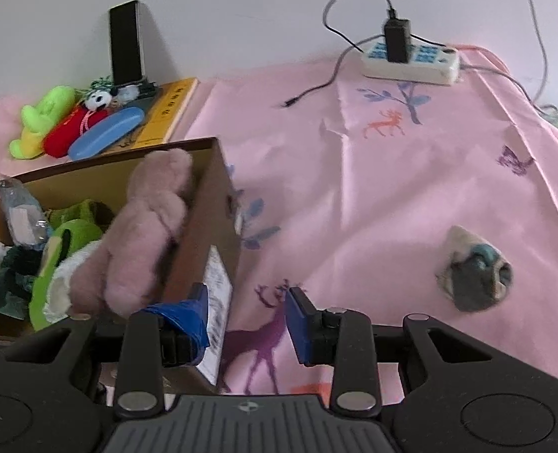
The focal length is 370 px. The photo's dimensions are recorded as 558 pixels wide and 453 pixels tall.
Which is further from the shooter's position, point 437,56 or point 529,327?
point 437,56

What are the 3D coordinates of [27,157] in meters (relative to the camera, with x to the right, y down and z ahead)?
(-0.515, -0.136, 0.632)

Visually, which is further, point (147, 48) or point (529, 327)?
point (147, 48)

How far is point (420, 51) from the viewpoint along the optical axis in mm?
550

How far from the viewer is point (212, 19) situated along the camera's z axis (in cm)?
61.3

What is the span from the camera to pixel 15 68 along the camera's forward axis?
2.206 ft

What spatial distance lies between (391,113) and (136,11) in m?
0.497

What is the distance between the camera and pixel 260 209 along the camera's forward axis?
1.377ft

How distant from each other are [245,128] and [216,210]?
10.45 inches

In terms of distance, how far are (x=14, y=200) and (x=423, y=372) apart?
1.490ft

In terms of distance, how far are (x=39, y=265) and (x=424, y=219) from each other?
0.387 meters

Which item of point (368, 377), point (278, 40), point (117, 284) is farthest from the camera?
point (278, 40)

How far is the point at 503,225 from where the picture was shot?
12.95 inches

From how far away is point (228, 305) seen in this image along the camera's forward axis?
32.6 cm

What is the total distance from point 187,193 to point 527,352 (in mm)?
313

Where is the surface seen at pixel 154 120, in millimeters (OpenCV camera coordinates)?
(-216, -184, 609)

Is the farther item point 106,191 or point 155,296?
point 106,191

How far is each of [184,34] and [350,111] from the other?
0.369 m

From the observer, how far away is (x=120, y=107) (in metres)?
0.664

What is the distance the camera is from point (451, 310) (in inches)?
11.24

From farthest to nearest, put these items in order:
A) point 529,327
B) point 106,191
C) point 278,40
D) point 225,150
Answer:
point 278,40 > point 225,150 > point 106,191 > point 529,327

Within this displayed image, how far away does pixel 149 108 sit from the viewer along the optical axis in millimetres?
645

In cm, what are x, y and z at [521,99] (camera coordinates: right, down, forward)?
(38.7, -19.0, 47.0)
